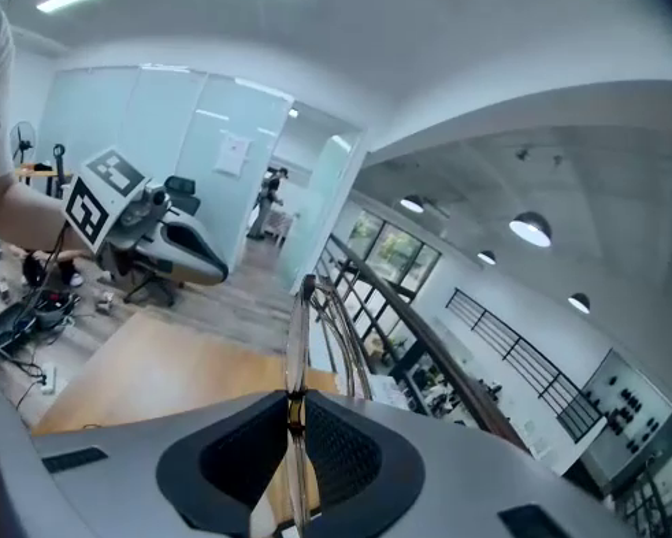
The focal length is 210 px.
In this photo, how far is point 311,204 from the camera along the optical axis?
3.080 meters

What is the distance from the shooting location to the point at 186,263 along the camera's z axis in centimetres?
19.4

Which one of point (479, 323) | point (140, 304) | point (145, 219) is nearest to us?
point (145, 219)

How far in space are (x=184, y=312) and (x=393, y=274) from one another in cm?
678.9

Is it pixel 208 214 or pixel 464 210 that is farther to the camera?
pixel 464 210

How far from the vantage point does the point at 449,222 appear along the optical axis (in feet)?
16.310

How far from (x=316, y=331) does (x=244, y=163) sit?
85.66 inches

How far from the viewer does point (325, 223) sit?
275.0 cm

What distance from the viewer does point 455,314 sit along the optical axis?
293.24 inches

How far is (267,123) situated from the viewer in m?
2.131

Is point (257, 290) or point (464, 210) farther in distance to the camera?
point (464, 210)

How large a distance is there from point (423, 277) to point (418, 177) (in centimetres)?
387.5

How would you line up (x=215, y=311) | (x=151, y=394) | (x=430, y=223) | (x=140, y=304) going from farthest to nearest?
1. (x=430, y=223)
2. (x=215, y=311)
3. (x=140, y=304)
4. (x=151, y=394)

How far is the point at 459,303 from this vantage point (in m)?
7.517

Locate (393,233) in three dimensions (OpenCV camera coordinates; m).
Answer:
(1.894, -1.170, 6.777)

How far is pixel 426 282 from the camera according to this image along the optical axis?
25.341ft

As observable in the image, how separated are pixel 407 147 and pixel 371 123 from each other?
2.673ft

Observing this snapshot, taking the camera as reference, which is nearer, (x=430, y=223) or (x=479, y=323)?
(x=430, y=223)

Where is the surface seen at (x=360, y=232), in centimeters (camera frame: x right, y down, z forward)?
(78.5, -116.5, 653.7)

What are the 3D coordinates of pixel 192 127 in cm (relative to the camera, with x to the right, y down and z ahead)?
(-166.4, -177.2, 188.7)

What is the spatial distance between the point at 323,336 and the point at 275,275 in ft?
5.036

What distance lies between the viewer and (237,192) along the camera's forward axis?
2.323 m

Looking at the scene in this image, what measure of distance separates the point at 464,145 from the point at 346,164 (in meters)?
2.472
